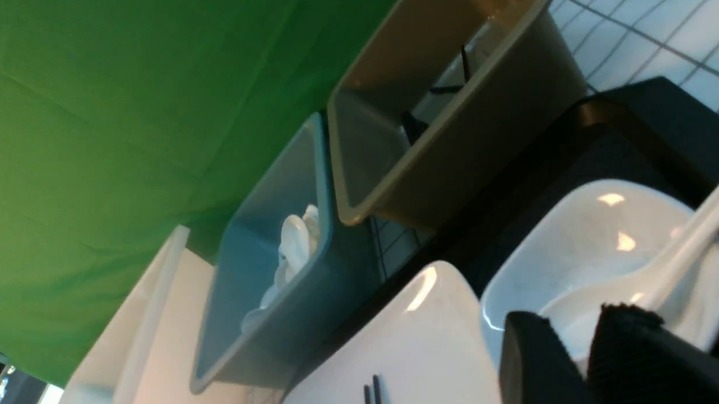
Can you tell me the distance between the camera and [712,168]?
260 mm

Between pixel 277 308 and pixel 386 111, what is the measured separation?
0.289m

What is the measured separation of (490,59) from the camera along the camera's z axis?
34.5 cm

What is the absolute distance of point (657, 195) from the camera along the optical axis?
0.275 m

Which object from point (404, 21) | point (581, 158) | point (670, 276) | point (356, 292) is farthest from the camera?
point (404, 21)

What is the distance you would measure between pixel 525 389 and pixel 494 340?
25.3cm

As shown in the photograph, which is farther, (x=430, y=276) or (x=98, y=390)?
(x=98, y=390)

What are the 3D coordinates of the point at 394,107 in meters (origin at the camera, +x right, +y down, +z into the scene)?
(0.042, -0.113, 0.631)

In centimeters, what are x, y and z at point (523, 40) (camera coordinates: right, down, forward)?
(10.5, -10.4, 33.9)

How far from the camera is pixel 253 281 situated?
0.660 metres

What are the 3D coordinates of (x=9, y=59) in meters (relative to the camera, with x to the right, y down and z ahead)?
(-0.385, -0.157, 0.593)

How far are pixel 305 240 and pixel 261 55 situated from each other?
0.734 feet

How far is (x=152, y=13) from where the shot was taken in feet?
1.904

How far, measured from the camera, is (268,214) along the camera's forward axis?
28.77 inches

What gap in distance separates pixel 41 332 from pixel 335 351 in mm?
609

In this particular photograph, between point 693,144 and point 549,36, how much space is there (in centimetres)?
11.9

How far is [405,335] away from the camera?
0.422 metres

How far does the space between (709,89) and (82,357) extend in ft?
3.101

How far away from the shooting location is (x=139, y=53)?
23.78 inches

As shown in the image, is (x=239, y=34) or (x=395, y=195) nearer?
(x=395, y=195)

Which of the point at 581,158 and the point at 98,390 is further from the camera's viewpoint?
the point at 98,390

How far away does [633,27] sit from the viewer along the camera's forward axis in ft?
1.369

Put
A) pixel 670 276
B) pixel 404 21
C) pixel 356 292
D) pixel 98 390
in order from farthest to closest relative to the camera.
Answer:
pixel 98 390 → pixel 404 21 → pixel 356 292 → pixel 670 276
